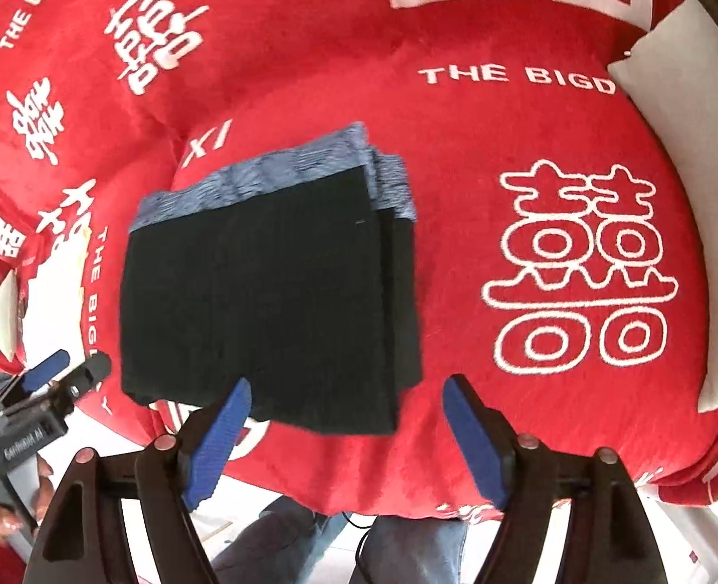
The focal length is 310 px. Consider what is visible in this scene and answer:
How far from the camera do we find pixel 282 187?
0.636 ft

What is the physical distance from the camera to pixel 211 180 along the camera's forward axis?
0.222 m

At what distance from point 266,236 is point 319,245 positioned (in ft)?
0.140

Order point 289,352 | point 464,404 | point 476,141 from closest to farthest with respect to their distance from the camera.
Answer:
point 464,404 < point 289,352 < point 476,141

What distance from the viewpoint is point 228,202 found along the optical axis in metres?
0.216

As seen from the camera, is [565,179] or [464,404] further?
[565,179]

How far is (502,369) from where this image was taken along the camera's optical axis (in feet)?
0.667

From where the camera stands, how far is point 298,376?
181 mm

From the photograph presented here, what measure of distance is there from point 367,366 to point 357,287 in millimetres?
45

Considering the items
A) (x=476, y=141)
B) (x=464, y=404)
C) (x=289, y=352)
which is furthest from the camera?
(x=476, y=141)

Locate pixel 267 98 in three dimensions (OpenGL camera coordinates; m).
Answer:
(-0.116, 0.253, -0.328)

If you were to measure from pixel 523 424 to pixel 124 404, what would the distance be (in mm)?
538

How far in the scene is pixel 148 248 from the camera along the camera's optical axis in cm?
23.6

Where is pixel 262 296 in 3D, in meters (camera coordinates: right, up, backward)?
(-0.064, -0.003, -0.196)

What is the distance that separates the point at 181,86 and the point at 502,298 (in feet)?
1.443

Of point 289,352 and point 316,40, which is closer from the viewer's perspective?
point 289,352

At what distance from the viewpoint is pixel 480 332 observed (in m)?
0.211

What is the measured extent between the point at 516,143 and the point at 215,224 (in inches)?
10.34

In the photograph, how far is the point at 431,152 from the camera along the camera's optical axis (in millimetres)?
243

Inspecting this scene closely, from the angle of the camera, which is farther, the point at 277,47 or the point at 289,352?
the point at 277,47

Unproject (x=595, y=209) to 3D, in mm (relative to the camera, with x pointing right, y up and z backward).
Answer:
(197, 70, -191)

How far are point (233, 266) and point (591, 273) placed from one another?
273 mm

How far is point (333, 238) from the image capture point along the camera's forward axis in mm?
180
